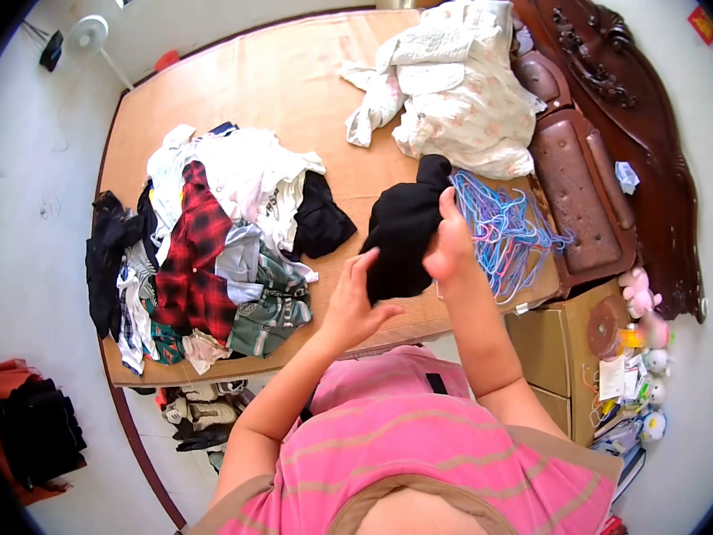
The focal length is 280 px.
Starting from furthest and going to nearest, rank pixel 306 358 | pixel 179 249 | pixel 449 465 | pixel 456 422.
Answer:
pixel 179 249 → pixel 306 358 → pixel 456 422 → pixel 449 465

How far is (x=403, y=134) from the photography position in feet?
2.972

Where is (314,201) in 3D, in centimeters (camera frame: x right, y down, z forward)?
(-13.8, -21.8, 88.5)

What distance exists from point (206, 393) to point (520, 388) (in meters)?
1.120

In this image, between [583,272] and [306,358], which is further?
[583,272]

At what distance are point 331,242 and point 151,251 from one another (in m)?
0.668

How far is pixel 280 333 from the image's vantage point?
0.835 metres

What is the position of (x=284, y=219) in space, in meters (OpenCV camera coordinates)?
(-0.237, -0.158, 0.875)

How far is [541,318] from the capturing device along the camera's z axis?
34.89 inches

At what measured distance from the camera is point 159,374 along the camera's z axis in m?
0.798

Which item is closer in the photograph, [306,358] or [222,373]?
[306,358]

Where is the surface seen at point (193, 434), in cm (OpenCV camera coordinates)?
(-77.9, 78.8, 94.9)

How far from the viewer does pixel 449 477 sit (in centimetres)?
17.7

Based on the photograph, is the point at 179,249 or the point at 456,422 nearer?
the point at 456,422

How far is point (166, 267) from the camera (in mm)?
678

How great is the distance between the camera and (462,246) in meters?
0.307

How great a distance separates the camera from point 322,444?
0.824 ft

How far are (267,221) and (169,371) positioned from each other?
0.677 m

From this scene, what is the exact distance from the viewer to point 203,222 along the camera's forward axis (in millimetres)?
752

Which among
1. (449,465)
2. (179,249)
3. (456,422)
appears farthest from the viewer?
(179,249)

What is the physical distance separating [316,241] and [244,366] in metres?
0.484

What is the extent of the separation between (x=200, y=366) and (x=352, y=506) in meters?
0.854

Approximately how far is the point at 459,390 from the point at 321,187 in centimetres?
75.0
